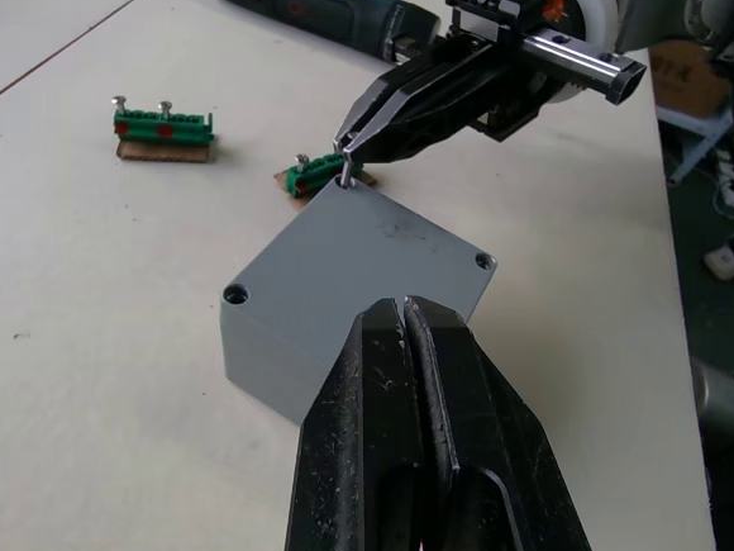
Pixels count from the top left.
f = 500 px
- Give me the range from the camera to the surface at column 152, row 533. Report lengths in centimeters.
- 16.2 cm from the camera.
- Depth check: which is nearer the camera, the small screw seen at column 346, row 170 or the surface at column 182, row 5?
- The small screw seen at column 346, row 170, by the look of it.
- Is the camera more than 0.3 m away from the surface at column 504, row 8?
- No
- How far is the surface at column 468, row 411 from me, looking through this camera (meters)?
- 0.064 m from the camera.
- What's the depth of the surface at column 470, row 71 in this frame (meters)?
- The camera is 0.187 m from the surface at column 470, row 71.
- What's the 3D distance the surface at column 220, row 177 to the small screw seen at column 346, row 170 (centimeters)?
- I'd say 10.1 cm.
